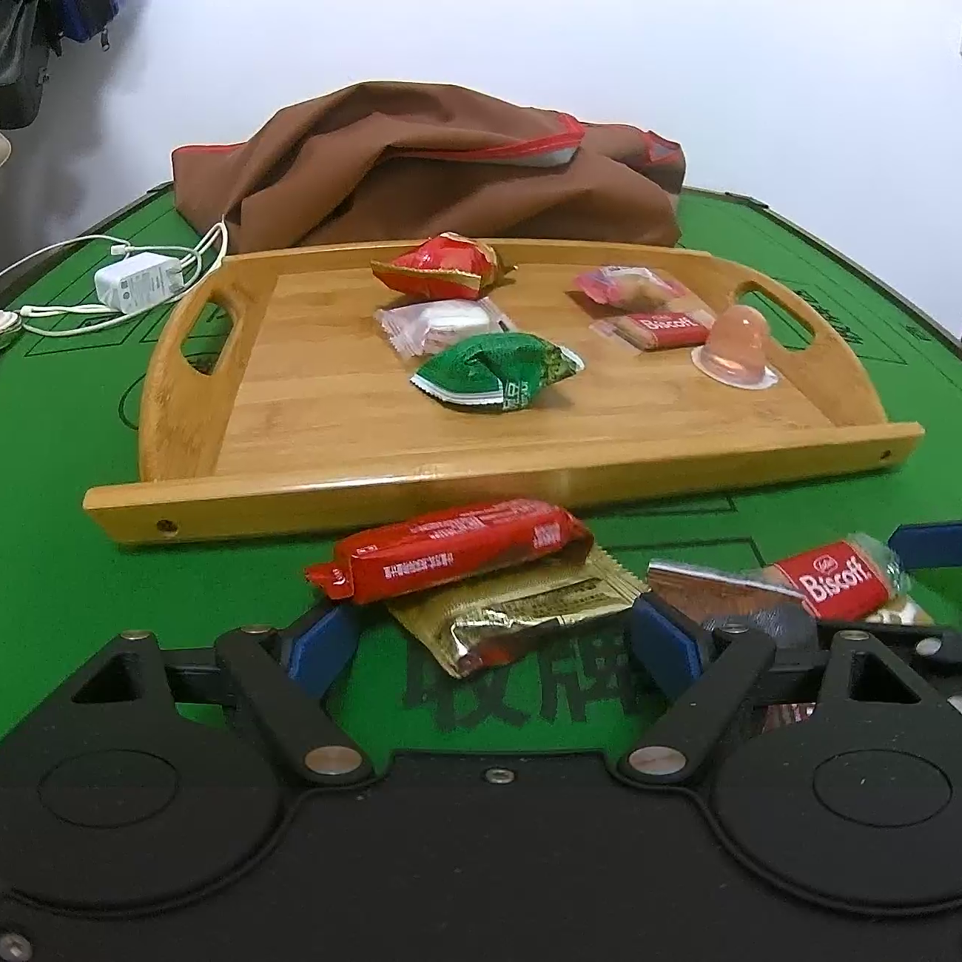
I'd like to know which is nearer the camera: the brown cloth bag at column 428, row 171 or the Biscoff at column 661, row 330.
The Biscoff
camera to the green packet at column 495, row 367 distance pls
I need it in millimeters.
223 millimeters
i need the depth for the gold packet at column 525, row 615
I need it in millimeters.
155 millimeters
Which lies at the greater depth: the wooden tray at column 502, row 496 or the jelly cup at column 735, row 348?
The jelly cup
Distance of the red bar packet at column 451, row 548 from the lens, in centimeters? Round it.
15 centimeters
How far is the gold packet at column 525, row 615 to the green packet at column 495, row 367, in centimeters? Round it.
11 centimeters
